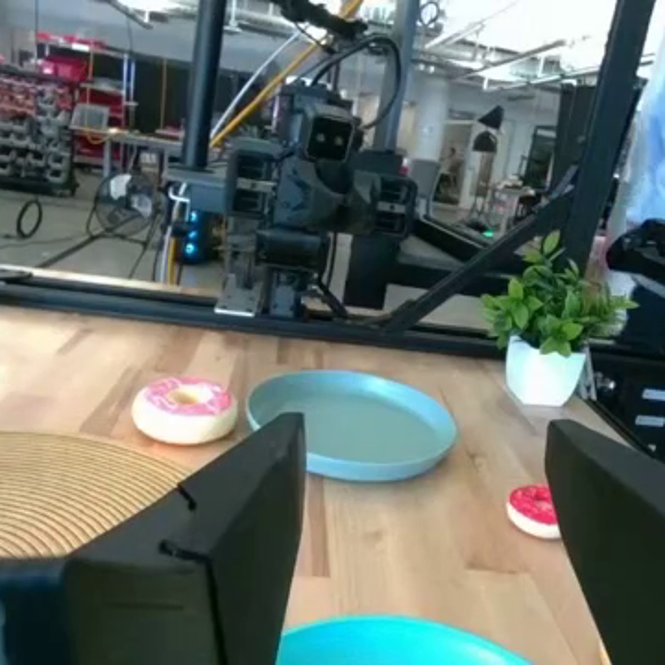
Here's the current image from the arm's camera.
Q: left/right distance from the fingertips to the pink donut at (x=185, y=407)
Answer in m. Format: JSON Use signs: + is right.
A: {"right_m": -0.150}
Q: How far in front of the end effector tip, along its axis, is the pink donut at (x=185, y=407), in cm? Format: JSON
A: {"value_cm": 28.7}
